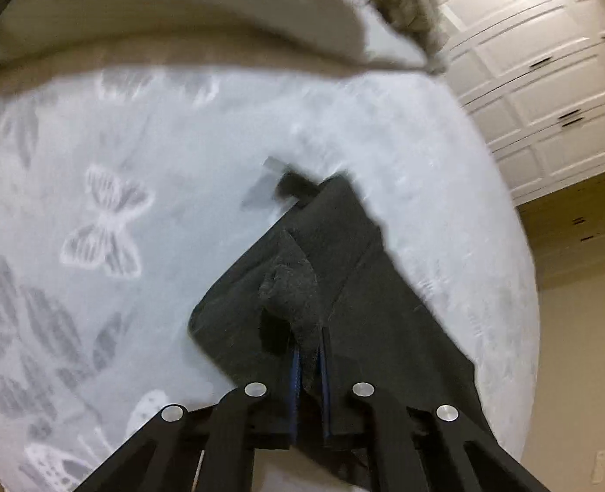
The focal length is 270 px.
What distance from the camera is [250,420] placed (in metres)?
0.063

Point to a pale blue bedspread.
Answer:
(92, 151)

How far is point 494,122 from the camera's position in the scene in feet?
4.859

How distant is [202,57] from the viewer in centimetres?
21.3

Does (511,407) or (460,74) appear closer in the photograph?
(511,407)

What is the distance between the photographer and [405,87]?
1.817 ft

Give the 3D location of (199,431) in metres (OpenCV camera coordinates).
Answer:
(-0.030, 0.052, 0.060)

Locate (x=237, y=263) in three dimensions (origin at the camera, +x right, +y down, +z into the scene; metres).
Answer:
(-0.041, 0.011, 0.169)

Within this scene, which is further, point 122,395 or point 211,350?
point 211,350

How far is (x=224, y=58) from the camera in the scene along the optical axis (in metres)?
0.231

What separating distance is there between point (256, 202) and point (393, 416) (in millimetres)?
167

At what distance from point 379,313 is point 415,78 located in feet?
2.651

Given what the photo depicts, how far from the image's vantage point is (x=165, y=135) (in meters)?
0.167

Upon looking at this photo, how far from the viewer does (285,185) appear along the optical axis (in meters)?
0.215

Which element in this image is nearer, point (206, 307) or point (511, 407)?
point (206, 307)

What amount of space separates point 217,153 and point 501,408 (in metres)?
0.667

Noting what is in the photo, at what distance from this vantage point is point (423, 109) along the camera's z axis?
57.3cm

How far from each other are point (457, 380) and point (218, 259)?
1.018 feet
